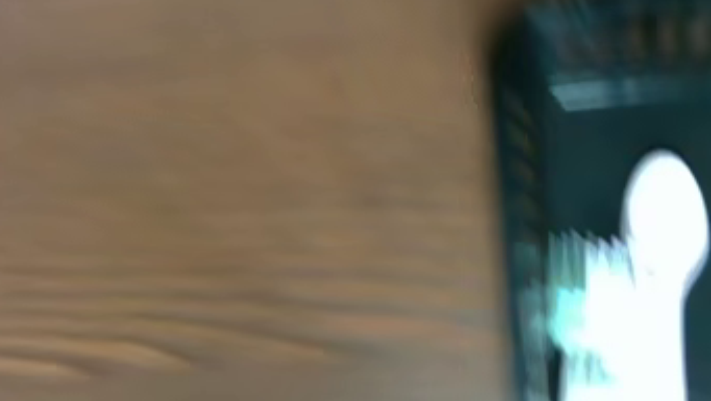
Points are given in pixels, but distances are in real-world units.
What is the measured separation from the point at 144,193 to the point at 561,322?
21.1cm

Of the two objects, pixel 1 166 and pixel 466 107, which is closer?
pixel 466 107

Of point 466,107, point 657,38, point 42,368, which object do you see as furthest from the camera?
point 42,368

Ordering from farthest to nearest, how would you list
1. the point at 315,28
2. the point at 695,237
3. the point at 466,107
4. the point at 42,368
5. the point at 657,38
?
1. the point at 42,368
2. the point at 315,28
3. the point at 466,107
4. the point at 695,237
5. the point at 657,38

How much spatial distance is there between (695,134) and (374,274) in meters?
0.156

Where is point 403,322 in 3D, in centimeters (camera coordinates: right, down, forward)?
(2.3, 5.6, 30.9)

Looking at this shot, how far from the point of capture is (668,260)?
0.882ft

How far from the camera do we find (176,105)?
353 mm

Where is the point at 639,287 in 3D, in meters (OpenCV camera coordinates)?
(0.120, 0.037, 0.271)

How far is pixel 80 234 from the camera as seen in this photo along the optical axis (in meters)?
0.362

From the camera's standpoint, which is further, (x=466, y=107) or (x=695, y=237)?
(x=466, y=107)

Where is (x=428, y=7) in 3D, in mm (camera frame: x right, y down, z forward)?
(35, -90, 319)

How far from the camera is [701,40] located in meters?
0.246

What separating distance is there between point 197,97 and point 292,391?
0.150 meters

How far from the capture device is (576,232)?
0.281 m

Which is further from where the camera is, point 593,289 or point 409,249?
point 409,249

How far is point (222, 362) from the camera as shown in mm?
334

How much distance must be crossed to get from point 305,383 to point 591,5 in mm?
209

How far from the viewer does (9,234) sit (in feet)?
1.227

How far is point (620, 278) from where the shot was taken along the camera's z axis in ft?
0.898

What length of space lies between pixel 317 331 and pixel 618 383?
137mm

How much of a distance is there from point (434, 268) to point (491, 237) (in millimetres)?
29

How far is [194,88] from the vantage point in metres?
0.351
